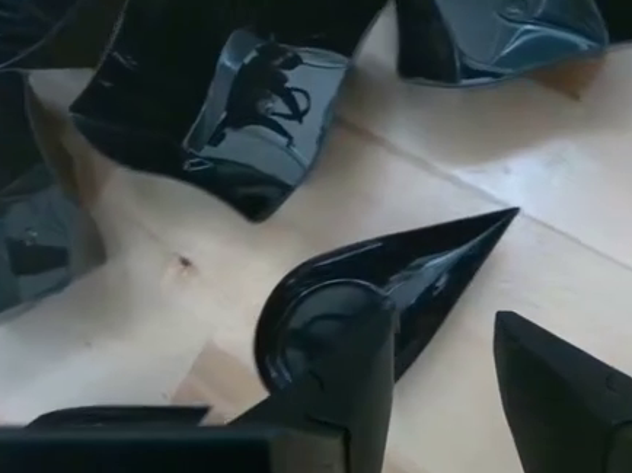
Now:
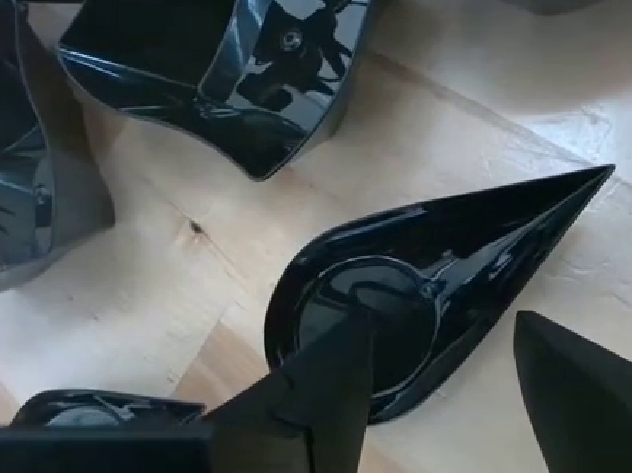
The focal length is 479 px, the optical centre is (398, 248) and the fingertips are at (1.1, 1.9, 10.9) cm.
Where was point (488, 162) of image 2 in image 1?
[429, 203]
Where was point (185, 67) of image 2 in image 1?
[174, 126]
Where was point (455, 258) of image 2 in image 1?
[405, 279]
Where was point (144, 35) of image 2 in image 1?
[141, 101]
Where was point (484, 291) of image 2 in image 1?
[429, 304]
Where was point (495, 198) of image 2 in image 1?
[436, 232]
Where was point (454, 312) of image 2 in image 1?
[410, 320]
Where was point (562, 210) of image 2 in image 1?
[485, 239]
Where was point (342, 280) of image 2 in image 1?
[320, 299]
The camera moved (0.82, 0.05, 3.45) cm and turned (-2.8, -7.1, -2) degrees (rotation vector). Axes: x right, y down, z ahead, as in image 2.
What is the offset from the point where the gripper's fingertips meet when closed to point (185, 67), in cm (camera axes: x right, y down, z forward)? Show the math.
In image 1: (174, 126)
Lens distortion: small
With the camera's turn undone = (174, 126) rotated by (2.8, 7.1, 2) degrees = (245, 101)
Parallax in x = 245 - 185 = 60 px
Pixels from centre = 245 - 398 = -153 px
Depth = (focal length * move right - pixels from centre * move ahead) / parallax = (479 * 0.82 - (-153) * 3.45) / 60 = (392.78 - (-527.85)) / 60 = 920.63 / 60 = 15.3 cm
Right of the camera ~ -6.9 cm
Down from the camera ~ -5.9 cm
Offset = (right, down, depth) - fingertips = (-6.9, -5.9, 15.3) - (1.1, 1.9, 10.9) = (-8.0, -7.8, 4.4) cm
Between the fingers? no
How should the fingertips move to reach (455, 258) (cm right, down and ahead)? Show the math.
In image 1: (405, 279)
Lens distortion: small, but the parallax is too slight for a reliable depth
Depth ~ 11.7 cm
Right of the camera = (x - centre x) * depth / focal length = (455 - 398) * 11.7 / 479 = 1.4 cm
Down from the camera = (y - centre y) * depth / focal length = (258 - 248) * 11.7 / 479 = 0.2 cm
Offset = (right, down, depth) - fingertips = (1.4, 0.2, 11.7) - (1.1, 1.9, 10.9) = (0.3, -1.7, 0.8) cm
Between the fingers? maybe
